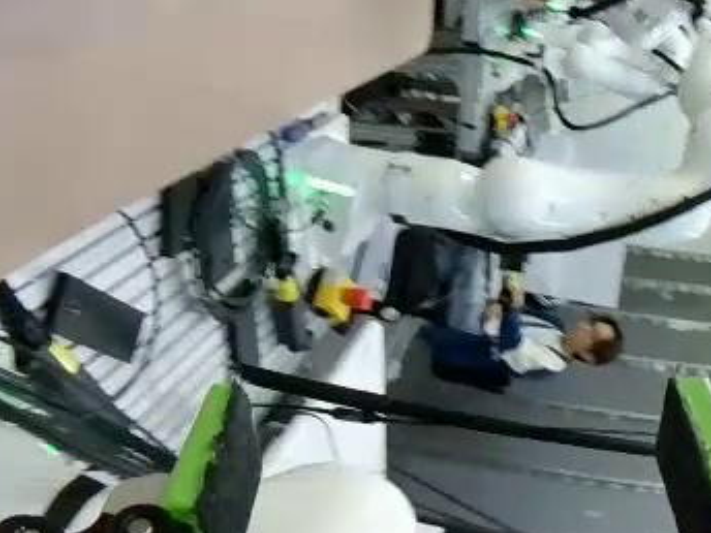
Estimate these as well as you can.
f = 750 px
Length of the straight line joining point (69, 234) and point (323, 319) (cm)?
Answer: 86.3 centimetres
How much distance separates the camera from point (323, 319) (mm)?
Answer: 1347 millimetres
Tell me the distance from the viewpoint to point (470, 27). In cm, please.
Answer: 268.8 centimetres
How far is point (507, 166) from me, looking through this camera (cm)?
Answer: 106.3 centimetres
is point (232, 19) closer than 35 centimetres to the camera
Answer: nope
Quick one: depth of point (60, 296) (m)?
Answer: 0.691 metres
